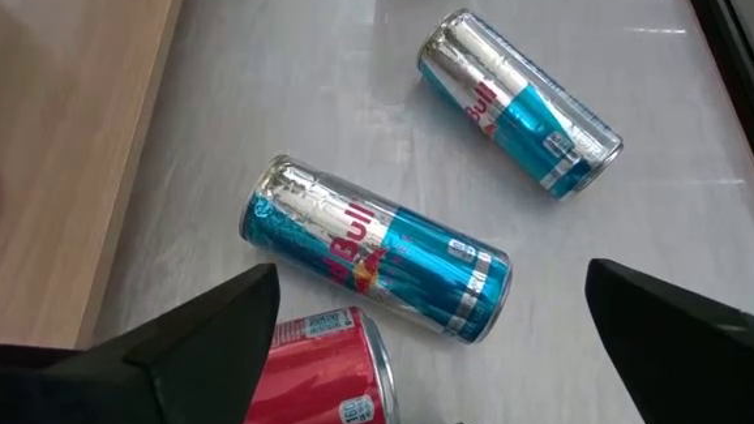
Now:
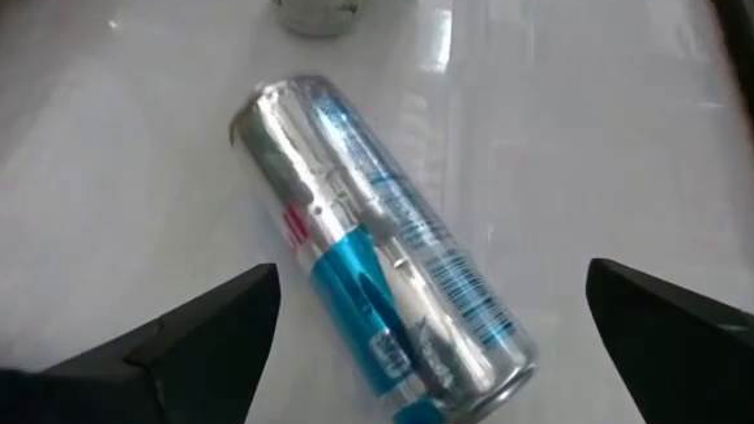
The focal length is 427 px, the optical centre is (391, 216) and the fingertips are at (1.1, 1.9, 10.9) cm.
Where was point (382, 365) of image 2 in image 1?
[547, 157]
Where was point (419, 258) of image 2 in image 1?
[557, 100]
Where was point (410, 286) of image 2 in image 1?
[558, 113]
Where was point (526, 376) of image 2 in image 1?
[620, 148]
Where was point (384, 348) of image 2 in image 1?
[549, 147]
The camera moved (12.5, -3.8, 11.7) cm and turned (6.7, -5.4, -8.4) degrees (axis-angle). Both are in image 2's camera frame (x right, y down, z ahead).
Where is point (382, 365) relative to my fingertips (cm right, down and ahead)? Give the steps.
Match in image 1: (547, 157)
Lens distortion: small
With the camera's turn undone = (547, 157) rotated by (-6.7, 5.4, 8.4) degrees = (597, 233)
Parallax in x = 597 - 382 = 215 px
Pixels from centre = 597 - 391 = 206 px
Depth = (focal length · move right - pixels from centre · move ahead) / parallax = (427 · 12.5 - 206 · 11.7) / 215 = (5337.5 - 2410.2) / 215 = 2927.3 / 215 = 13.6 cm
Right of the camera = (x - centre x) · depth / focal length = (382 - 391) · 13.6 / 427 = -0.3 cm
Down from the camera = (y - centre y) · depth / focal length = (365 - 216) · 13.6 / 427 = 4.7 cm
From the fingertips = (right, down, depth) - fingertips = (-0.3, 4.7, 13.6) - (1.1, 1.9, 10.9) = (-1.4, 2.8, 2.7) cm
Would the fingertips close on that exact spot? no
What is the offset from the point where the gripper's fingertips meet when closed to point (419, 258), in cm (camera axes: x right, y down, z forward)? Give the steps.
Match in image 1: (557, 100)
Lens distortion: small
With the camera's turn undone = (557, 100) rotated by (-6.7, 5.4, 8.4) degrees = (613, 177)
Parallax in x = 613 - 419 = 194 px
Pixels from centre = 613 - 391 = 222 px
Depth = (focal length · move right - pixels from centre · move ahead) / parallax = (427 · 12.5 - 222 · 11.7) / 194 = (5337.5 - 2597.4) / 194 = 2740.1 / 194 = 14.1 cm
Right of the camera = (x - centre x) · depth / focal length = (419 - 391) · 14.1 / 427 = 0.9 cm
Down from the camera = (y - centre y) · depth / focal length = (258 - 216) · 14.1 / 427 = 1.4 cm
From the fingertips = (right, down, depth) - fingertips = (0.9, 1.4, 14.1) - (1.1, 1.9, 10.9) = (-0.2, -0.5, 3.2) cm
Would the fingertips close on that exact spot? no
